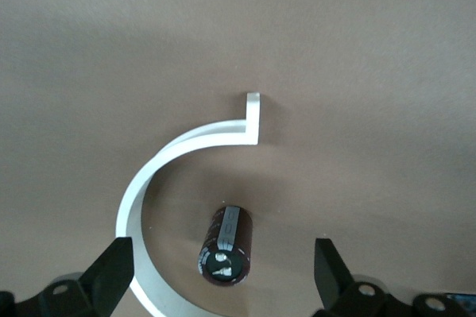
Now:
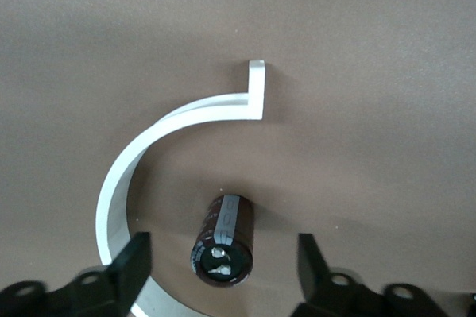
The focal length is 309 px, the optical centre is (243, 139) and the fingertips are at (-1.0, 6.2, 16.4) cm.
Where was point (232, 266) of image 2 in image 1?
[233, 269]
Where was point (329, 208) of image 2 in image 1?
[317, 217]
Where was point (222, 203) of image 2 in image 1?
[224, 214]
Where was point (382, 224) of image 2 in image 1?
[364, 232]
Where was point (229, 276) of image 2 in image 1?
[230, 276]
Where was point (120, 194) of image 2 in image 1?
[136, 206]
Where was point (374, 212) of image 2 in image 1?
[357, 221]
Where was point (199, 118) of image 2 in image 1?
[203, 144]
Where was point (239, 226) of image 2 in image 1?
[239, 235]
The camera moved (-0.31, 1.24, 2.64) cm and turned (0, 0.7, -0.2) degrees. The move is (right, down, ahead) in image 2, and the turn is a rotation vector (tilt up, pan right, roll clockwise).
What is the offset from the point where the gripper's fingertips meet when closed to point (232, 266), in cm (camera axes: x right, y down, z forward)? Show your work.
Same point in image 1: (233, 269)
Lens distortion: small
Without the rotation = (233, 269) rotated by (0, -0.7, 0.2) degrees = (229, 269)
Shift in x = 229 - 232 = -3 px, too small to triangulate
Estimated depth ≈ 14.5 cm
Right of the camera = (x - centre x) × depth / focal length = (232 - 243) × 14.5 / 309 = -0.5 cm
Down from the camera = (y - centre y) × depth / focal length = (266 - 139) × 14.5 / 309 = 6.0 cm
From the fingertips = (right, down, depth) - fingertips = (-0.5, 6.0, 14.5) - (-1.0, 6.2, 16.4) = (0.5, -0.2, -1.9) cm
If I closed now, would that point be between the fingertips? yes
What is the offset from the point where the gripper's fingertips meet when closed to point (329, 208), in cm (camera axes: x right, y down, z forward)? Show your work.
Same point in image 1: (317, 217)
Lens distortion: small
Without the rotation = (317, 217) rotated by (0, -0.7, 0.2) degrees = (313, 217)
Shift in x = 313 - 329 = -16 px
Pixels from centre = 313 - 243 = 70 px
Depth = (focal length × move right - pixels from centre × move ahead) / shift = (309 × (-0.31) - 70 × 2.64) / (-16) = (-95.79 - 184.8) / (-16) = -280.59 / (-16) = 17.5 cm
Right of the camera = (x - centre x) × depth / focal length = (329 - 243) × 17.5 / 309 = 4.9 cm
Down from the camera = (y - centre y) × depth / focal length = (208 - 139) × 17.5 / 309 = 3.9 cm
From the fingertips = (right, down, depth) - fingertips = (4.9, 3.9, 17.5) - (-1.0, 6.2, 16.4) = (5.9, -2.3, 1.1) cm
If I closed now, would that point be between the fingertips? no
